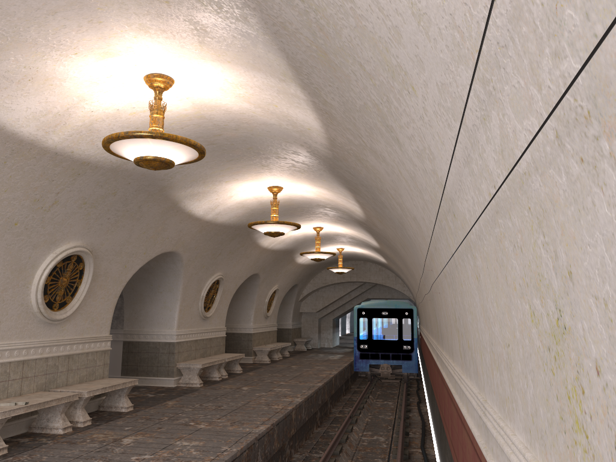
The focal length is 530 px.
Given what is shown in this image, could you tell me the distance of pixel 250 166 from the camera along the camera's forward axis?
8.73m

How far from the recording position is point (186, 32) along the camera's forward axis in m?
4.43

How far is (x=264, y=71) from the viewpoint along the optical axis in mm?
4679

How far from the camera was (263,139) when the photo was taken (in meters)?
7.22

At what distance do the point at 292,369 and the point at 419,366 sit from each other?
1377cm

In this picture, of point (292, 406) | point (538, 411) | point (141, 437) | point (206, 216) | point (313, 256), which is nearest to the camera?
point (538, 411)

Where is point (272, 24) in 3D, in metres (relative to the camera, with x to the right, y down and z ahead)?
(-0.23, -1.36, 3.50)

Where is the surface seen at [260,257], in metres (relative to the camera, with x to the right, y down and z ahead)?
(-1.40, 0.79, 15.76)

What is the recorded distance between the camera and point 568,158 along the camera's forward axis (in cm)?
89

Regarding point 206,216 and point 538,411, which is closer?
point 538,411

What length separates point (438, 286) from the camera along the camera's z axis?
506 cm

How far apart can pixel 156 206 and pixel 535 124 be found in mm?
8512

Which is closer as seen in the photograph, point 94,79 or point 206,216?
point 94,79

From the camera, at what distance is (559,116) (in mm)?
873

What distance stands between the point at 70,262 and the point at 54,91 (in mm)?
3766

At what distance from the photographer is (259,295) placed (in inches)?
710

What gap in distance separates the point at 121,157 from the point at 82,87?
79cm

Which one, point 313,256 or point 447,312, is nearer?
point 447,312

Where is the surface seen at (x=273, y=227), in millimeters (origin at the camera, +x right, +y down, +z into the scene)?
(-632, -60, 9745)

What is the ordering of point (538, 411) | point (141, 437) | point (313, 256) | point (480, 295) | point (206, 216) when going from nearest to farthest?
point (538, 411), point (480, 295), point (141, 437), point (206, 216), point (313, 256)

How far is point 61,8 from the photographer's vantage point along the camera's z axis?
419 centimetres

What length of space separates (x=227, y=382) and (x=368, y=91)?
1076cm

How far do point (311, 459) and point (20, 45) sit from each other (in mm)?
8240
